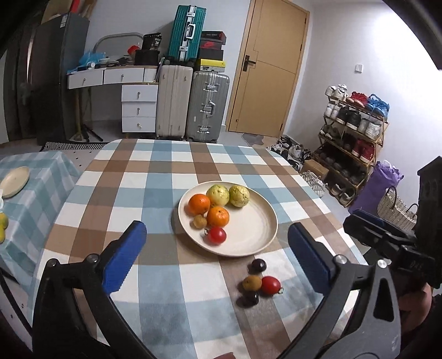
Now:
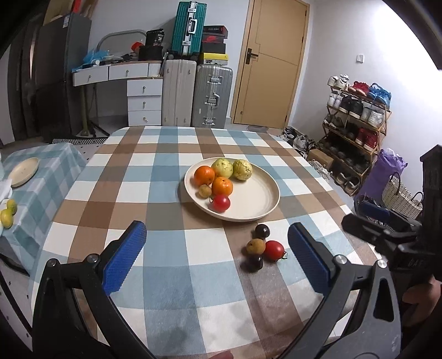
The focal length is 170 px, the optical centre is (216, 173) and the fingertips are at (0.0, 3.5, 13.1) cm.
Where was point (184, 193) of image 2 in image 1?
[177, 223]
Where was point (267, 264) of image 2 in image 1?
[262, 299]
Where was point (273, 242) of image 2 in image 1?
[269, 278]
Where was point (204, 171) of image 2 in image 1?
[199, 200]
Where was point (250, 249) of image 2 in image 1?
[246, 287]
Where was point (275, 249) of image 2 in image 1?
[271, 285]
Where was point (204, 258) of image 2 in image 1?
[199, 295]
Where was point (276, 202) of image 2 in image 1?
[273, 234]
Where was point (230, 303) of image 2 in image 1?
[226, 337]
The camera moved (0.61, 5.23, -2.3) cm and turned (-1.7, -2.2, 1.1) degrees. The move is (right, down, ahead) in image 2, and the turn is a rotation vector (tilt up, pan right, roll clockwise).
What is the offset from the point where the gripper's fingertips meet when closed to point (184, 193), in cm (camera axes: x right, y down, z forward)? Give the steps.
Same point in image 1: (177, 223)
Lens distortion: too large to triangulate
Estimated depth ≈ 38.0 cm
Right of the camera ≈ -7.4 cm
Down from the camera ≈ 4.5 cm
From the fingertips = (right, down, depth) − fingertips = (-7.4, 4.5, 38.0) − (0.0, 3.5, 13.1) = (-7.4, 1.0, 24.9) cm
If I closed now, would that point be between the fingertips? no
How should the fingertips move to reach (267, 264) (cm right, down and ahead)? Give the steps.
Same point in image 1: (262, 299)
Lens distortion: too large to triangulate
Estimated depth ≈ 25.2 cm
Right of the camera ≈ 8.7 cm
Down from the camera ≈ 15.7 cm
From the fingertips = (right, down, depth) − fingertips = (8.7, 15.7, 25.2) − (0.0, 3.5, 13.1) = (8.7, 12.2, 12.1) cm
If I closed now, would that point be between the fingertips? no
